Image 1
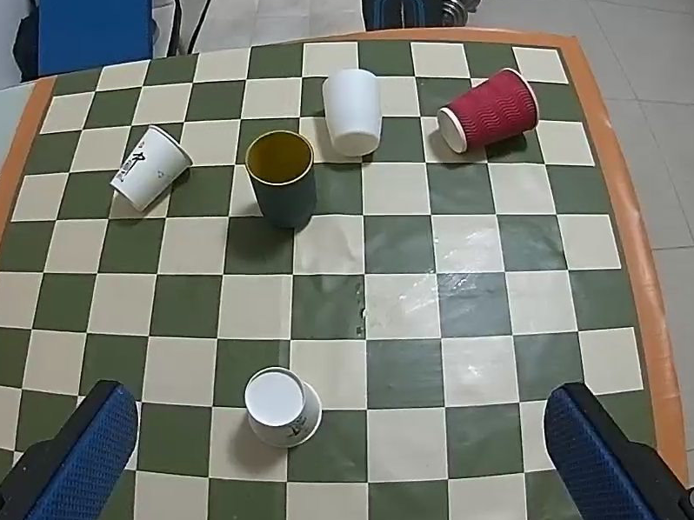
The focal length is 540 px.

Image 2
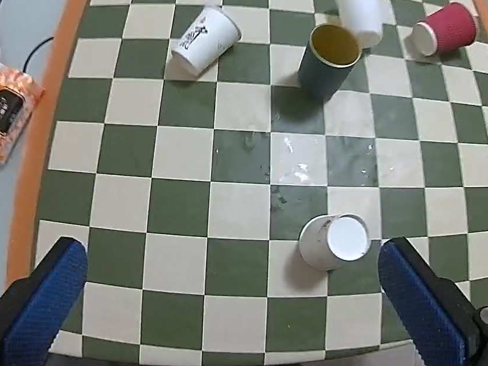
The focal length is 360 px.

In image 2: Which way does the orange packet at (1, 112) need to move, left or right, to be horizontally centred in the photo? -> right
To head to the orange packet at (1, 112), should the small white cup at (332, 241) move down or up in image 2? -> up
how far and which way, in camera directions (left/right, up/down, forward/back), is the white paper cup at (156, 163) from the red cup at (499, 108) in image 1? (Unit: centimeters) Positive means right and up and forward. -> -46.1, -7.9, -1.8
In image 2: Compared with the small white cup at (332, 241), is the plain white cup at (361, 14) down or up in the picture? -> up
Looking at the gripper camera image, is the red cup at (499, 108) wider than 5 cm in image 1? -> Yes
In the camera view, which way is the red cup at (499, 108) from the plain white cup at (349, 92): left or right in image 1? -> right
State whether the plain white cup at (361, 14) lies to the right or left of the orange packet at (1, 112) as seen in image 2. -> right
